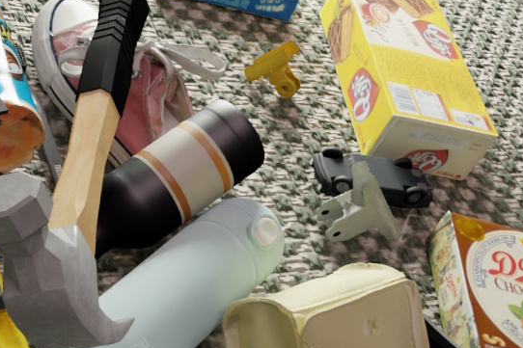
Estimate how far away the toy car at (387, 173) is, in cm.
75.9
